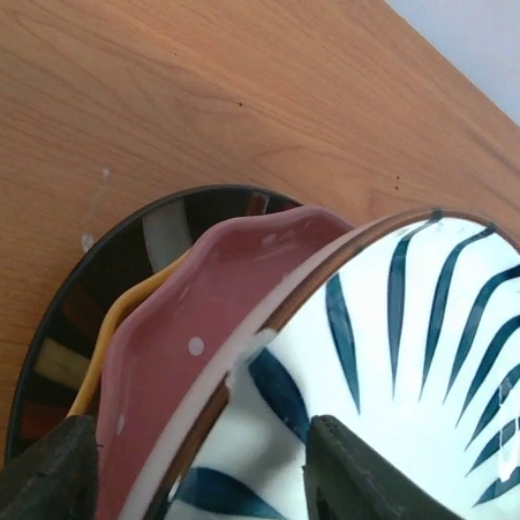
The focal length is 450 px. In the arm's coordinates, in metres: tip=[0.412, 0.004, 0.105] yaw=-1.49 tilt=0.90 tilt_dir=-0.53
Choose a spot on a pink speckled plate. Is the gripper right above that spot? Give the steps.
Pink speckled plate: pixel (167, 340)
Where the gripper would land: (109, 431)
Gap right in the image ≈ 0.019 m
Gap up in the image ≈ 0.028 m
Image right, in the arm's axes = (cos(yaw), sin(yaw)) = (cos(-1.49), sin(-1.49)) = (0.081, -0.997)
Image up, in the arm's axes = (-sin(yaw), cos(yaw)) = (0.997, 0.081)
Move = gap right * image right + gap up * image up = 0.019 * (0.081, -0.997) + 0.028 * (0.997, 0.081) = (0.029, -0.017) m
New position = tip + move = (0.412, 0.004) + (0.029, -0.017) = (0.441, -0.013) m
Distance to move = sqrt(0.029^2 + (-0.017)^2) = 0.034 m
Lined up (within 0.02 m)? 0.034 >= 0.02, so no
